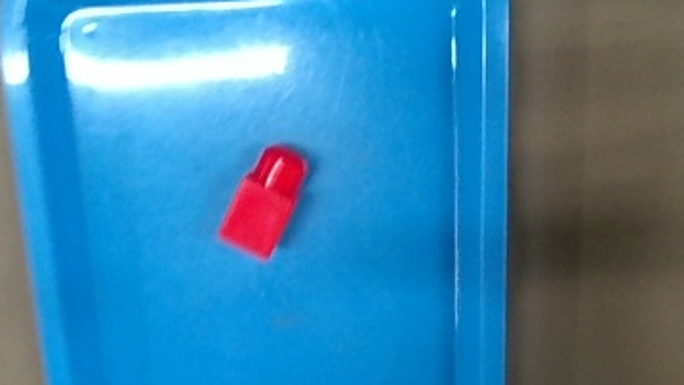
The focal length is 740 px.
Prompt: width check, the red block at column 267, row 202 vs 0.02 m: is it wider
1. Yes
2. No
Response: 1. Yes

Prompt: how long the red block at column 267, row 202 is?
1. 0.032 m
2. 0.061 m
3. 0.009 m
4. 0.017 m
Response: 2. 0.061 m

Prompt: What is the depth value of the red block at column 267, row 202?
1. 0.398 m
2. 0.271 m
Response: 1. 0.398 m

